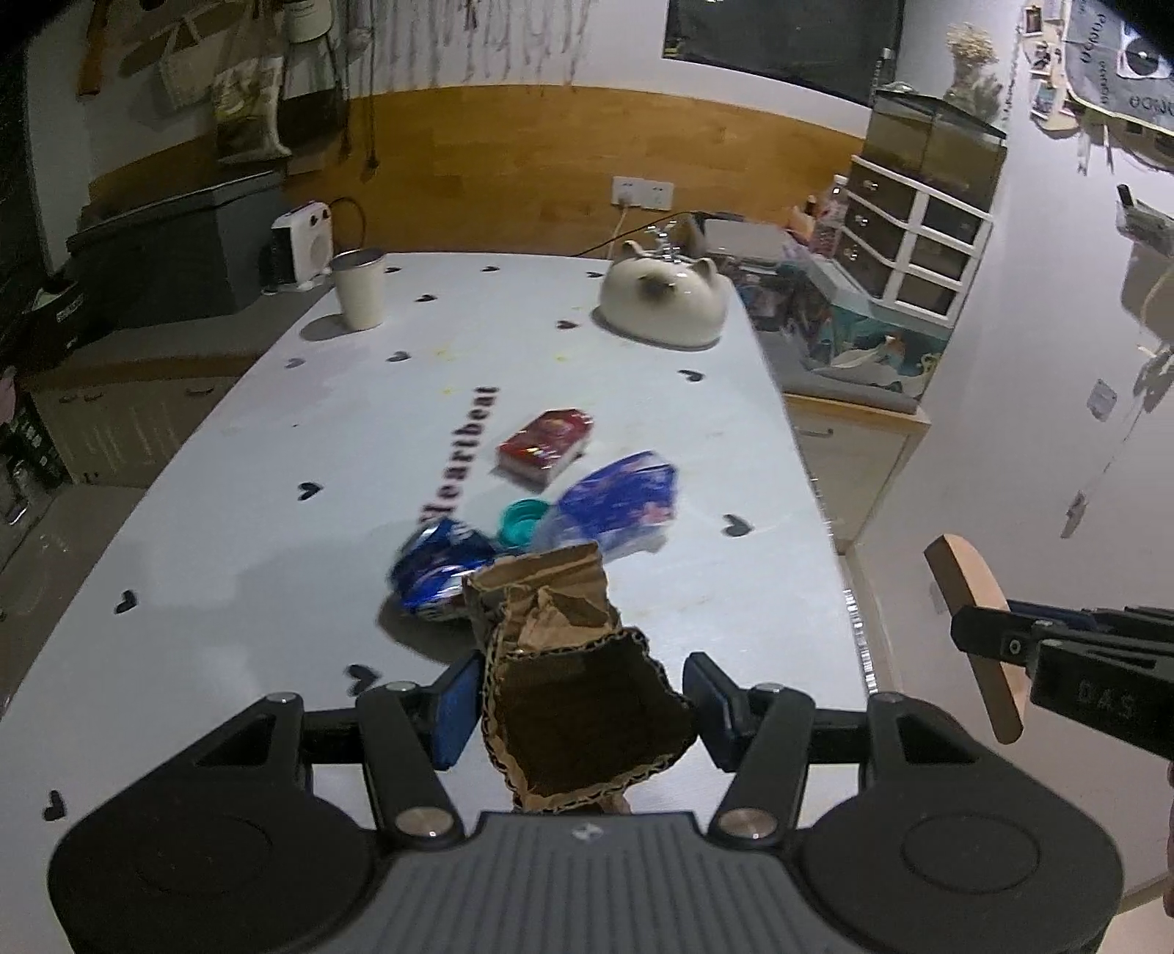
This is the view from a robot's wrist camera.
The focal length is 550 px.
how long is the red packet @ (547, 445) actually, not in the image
3.8 inches
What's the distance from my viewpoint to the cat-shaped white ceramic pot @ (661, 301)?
25.8 inches
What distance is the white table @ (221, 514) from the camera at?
17.4 inches
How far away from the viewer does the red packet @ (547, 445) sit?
19.3 inches
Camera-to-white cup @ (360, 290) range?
25.6 inches
